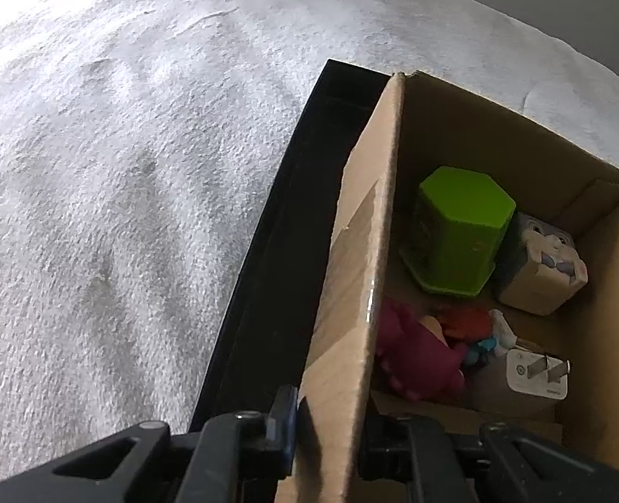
Q1. Say the depth of the spot at pixel (64, 359). Report lengths in centimeters. A rough figure will do. Just the number.
A1. 20

Q2. How far does the spot at pixel (469, 271) lie from the point of view of this shot, in centimeters? A rough figure will do. Just the number.
A2. 22

Q3. Okay, how far behind the spot at pixel (390, 354) does the spot at pixel (178, 28) sit, in centimeters? A rough figure will do. Just the number.
A3. 20

Q4. In this picture, how far from the camera is the spot at pixel (567, 327), in centimeters? A rough figure will do. Just the number.
A4. 23

Q5. How far off is the spot at pixel (141, 43) from whoever took this picture, in centimeters? A rough figure will do. Just the number.
A5. 37

